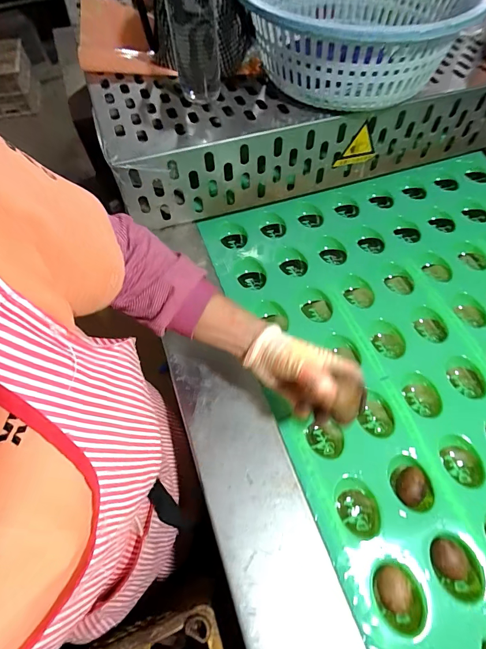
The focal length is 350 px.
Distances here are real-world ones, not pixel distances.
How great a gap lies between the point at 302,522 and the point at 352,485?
0.091m

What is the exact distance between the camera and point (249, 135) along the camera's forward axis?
0.564 m

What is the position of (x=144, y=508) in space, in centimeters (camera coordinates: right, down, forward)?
(-11.1, 21.2, 39.7)

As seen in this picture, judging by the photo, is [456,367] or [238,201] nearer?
[456,367]

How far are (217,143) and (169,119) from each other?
0.105m

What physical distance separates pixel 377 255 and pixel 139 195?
43.2 cm

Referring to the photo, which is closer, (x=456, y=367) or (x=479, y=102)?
(x=456, y=367)

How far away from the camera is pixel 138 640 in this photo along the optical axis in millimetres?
376

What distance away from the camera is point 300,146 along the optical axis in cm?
61.2

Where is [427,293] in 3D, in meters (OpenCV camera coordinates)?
(0.324, -0.053, 0.589)

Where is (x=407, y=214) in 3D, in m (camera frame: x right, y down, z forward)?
(0.336, -0.221, 0.693)

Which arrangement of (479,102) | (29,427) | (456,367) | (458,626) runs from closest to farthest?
(29,427), (458,626), (456,367), (479,102)

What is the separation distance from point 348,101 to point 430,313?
36.7 centimetres

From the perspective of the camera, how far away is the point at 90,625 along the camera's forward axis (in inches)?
15.09

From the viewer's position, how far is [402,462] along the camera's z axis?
45.7cm

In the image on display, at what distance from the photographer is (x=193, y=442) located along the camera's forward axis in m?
0.455

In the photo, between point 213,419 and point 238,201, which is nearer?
point 213,419

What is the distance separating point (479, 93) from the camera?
0.624 meters

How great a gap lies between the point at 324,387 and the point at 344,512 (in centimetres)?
21.9

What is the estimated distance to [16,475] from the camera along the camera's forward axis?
19.5cm

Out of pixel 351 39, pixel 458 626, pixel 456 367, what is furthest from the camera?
pixel 456 367

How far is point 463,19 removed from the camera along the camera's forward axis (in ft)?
1.484

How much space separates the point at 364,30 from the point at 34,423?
0.559 m
